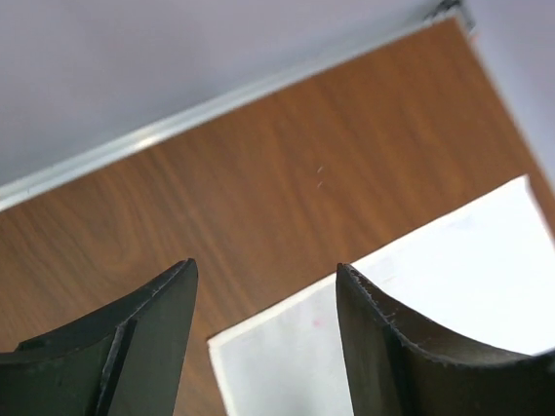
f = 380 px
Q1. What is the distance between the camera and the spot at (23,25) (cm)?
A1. 21.5

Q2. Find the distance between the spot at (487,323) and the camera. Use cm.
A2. 45.4

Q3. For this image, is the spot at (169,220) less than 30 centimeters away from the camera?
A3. no

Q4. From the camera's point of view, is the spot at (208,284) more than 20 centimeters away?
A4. yes

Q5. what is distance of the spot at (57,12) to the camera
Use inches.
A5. 8.6

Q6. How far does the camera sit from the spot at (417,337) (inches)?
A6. 3.1

